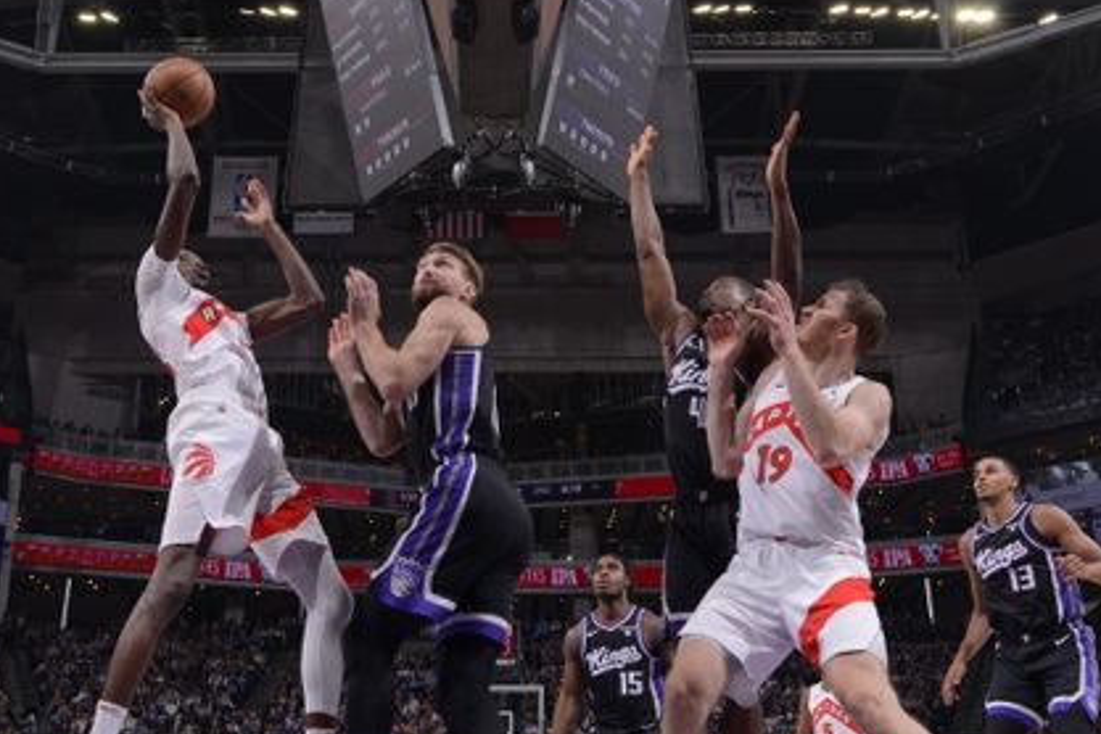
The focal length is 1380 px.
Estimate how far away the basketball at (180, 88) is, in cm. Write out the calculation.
Opposite edges: (150, 67), (214, 110)
Actual size ≈ 29.1 cm
Apparent size = √((214 − 150)² + (110 − 67)²) = 77 px
Depth = focal length × actual size ÷ apparent size = 1380 × 29.1 ÷ 77 = 521.5 cm
